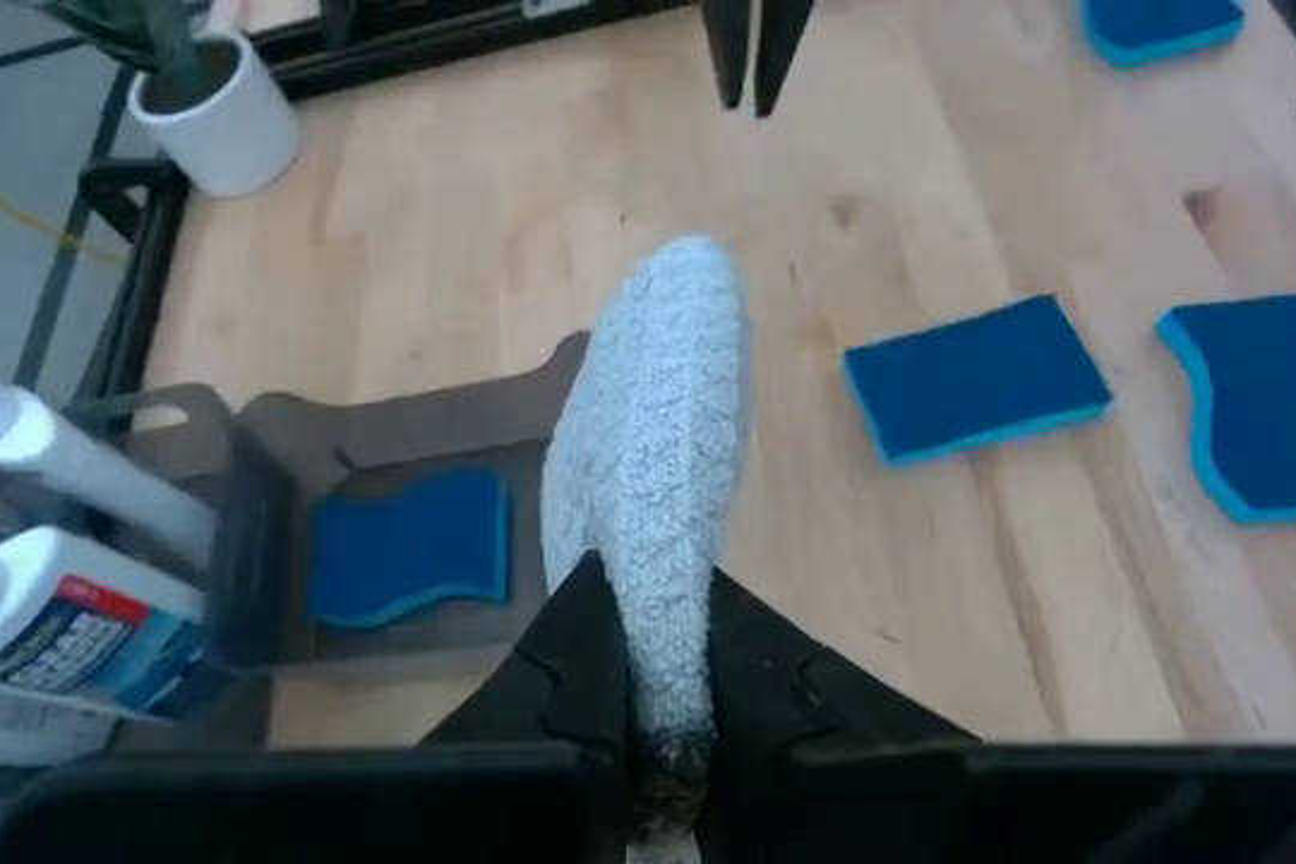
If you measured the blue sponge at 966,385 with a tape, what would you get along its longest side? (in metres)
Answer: Roughly 0.105 meters
